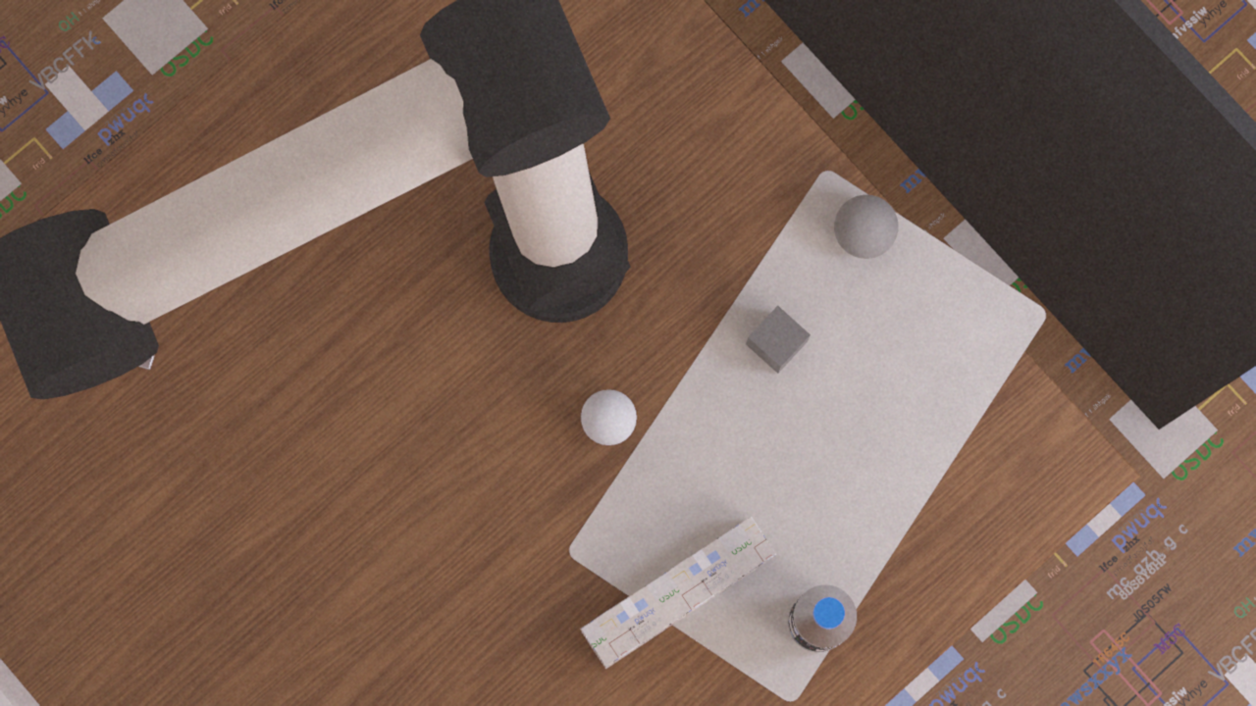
the camera and the spot at pixel (249, 244) more than 3 m apart?
No.
Kindly provide the distance between the spot at pixel (897, 699) and the ball at pixel (608, 417). [m] A rough figure will do.
1.1
I want to know how far the spot at pixel (1049, 61) is from the camera. [m] A rough figure will do.
3.0
Given the ball at pixel (608, 417) and the spot at pixel (897, 699), return the one closer to the camera.
ball at pixel (608, 417)
If I'm looking through this camera, how far away is the bottle at pixel (821, 618)? [m] A rough figure will do.
2.6
